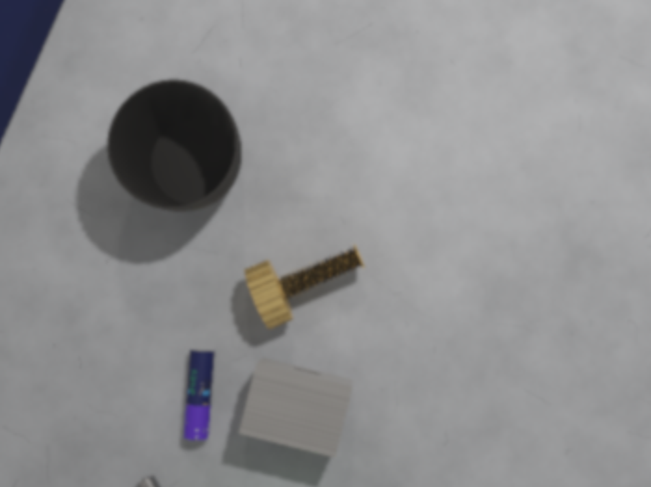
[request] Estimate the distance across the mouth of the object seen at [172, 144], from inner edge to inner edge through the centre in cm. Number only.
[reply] 8.4
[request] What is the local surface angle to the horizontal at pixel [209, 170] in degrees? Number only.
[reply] 0
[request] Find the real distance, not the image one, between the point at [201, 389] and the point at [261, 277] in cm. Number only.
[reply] 9.7
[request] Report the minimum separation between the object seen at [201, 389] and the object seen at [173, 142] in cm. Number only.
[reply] 10.3
